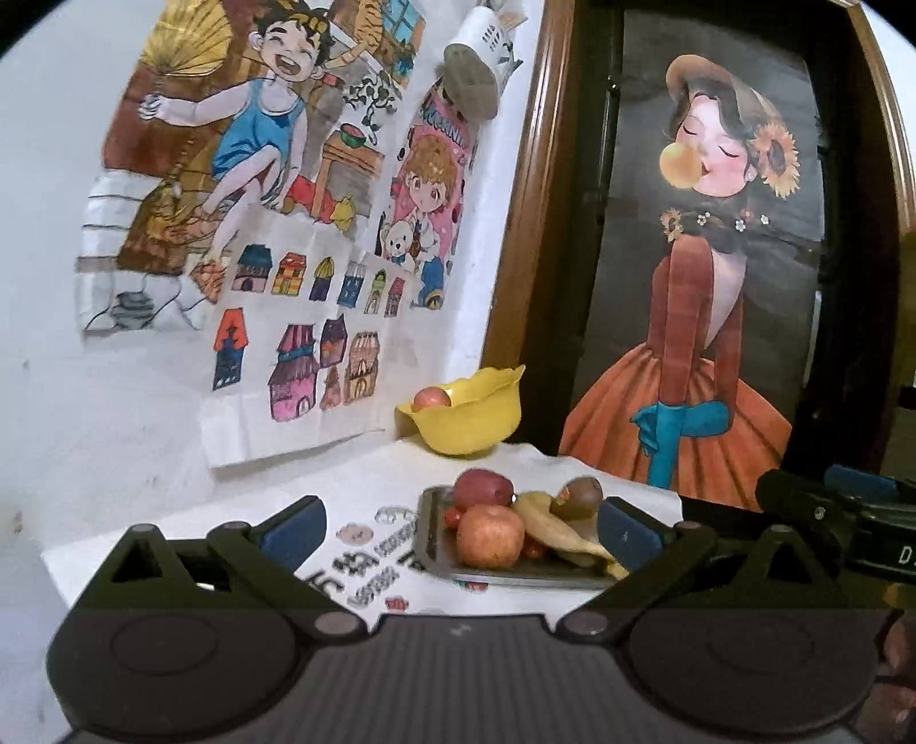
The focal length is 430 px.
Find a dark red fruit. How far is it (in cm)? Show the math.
Location: (484, 487)
Edge pixels: (453, 490), (512, 485)
Size in pixels = √((512 − 453)² + (490 − 485)²) = 59 px
Actual size ≈ 6.6 cm
Distance from the camera = focal length × actual size ÷ size in pixels = 430 × 6.6 ÷ 59 = 48.1 cm
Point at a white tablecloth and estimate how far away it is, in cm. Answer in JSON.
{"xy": [355, 475], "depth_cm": 54.5}
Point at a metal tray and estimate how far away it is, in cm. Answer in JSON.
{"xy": [435, 550], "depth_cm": 40.4}
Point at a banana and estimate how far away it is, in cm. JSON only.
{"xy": [564, 533], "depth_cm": 38.4}
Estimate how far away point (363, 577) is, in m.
0.34
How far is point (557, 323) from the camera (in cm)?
102.3
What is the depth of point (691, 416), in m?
0.93
